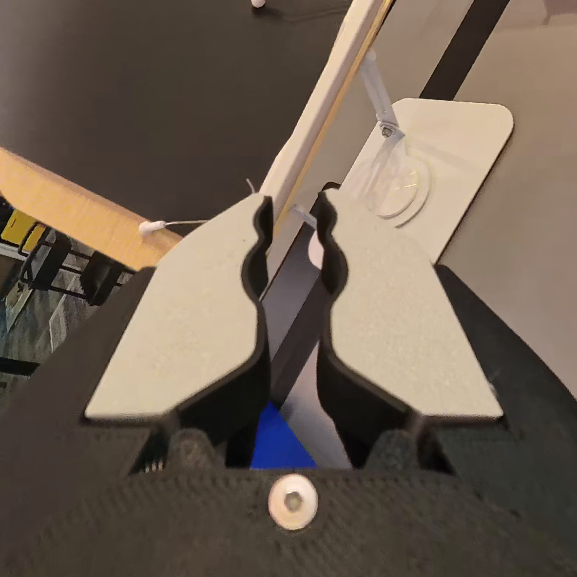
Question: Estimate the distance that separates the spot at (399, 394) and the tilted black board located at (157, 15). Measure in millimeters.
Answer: 346

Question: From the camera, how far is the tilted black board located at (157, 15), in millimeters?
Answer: 287

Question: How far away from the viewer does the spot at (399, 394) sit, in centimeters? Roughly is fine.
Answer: 7

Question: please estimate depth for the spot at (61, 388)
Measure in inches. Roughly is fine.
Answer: 3

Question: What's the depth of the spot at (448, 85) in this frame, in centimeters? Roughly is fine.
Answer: 40

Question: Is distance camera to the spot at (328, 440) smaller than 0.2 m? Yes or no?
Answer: No

